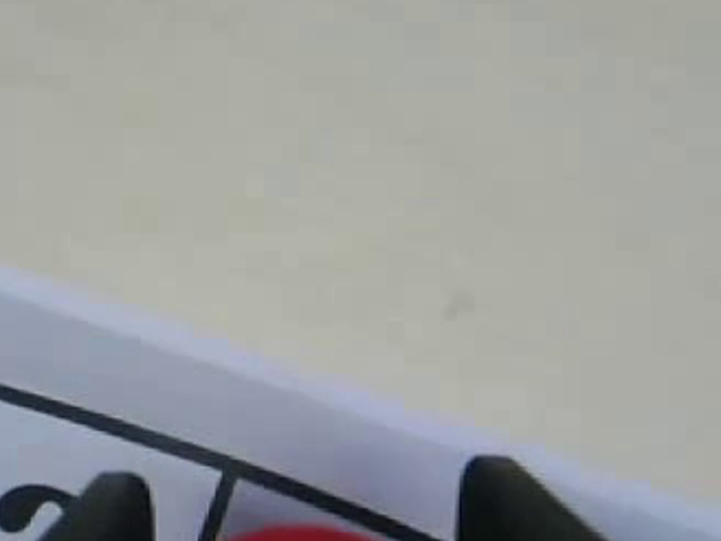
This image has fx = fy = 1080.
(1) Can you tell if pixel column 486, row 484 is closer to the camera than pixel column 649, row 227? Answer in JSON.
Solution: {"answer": true}
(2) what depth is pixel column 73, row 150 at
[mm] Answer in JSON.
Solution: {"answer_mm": 165}
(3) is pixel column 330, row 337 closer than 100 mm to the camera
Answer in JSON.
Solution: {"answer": false}
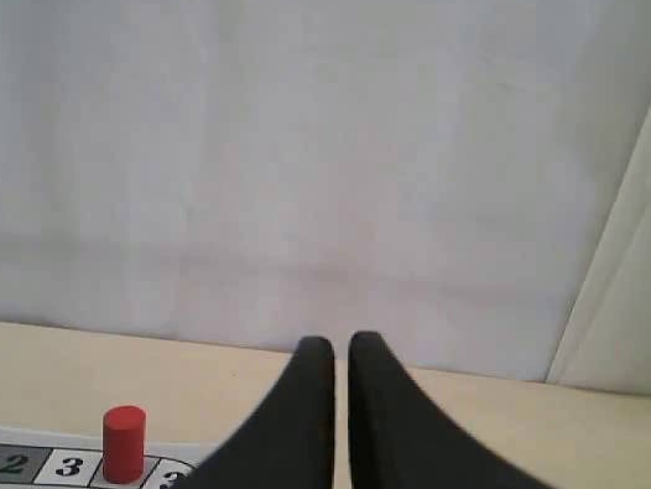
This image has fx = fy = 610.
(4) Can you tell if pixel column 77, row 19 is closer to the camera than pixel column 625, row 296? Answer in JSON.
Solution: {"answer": true}
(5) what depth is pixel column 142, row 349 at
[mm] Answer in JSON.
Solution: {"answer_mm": 728}
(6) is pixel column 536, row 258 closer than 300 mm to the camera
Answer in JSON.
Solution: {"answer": false}
